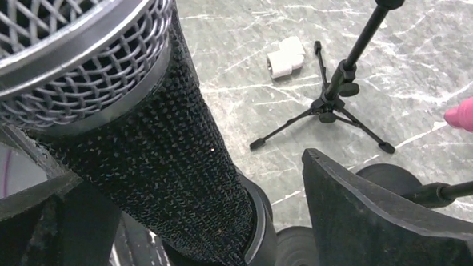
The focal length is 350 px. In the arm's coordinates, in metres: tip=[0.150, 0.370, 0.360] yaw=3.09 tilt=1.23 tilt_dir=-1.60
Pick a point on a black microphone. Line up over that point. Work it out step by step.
Black microphone: at (34, 44)
Where the gripper would land: (214, 154)
Error right in the image ≈ -0.016 m
Error up in the image ≈ -0.008 m (measured in the arm's xy plane; from this camera angle, the point appears above the landing spot)
Image right, in the arm's axes = (cos(yaw), sin(yaw)) = (cos(3.09), sin(3.09)) = (-0.999, 0.052)
Image up, in the arm's axes = (-sin(yaw), cos(yaw)) = (-0.052, -0.999)
Move = error right * image right + error up * image up = -0.016 * (-0.999, 0.052) + (-0.008) * (-0.052, -0.999) = (0.016, 0.007) m
Target = tip + move = (0.150, 0.370) + (0.016, 0.007) = (0.166, 0.377) m
Length of the move = sqrt(0.016^2 + 0.007^2) = 0.017 m
Already lined up (within 0.02 m)? 0.017 < 0.02, so yes
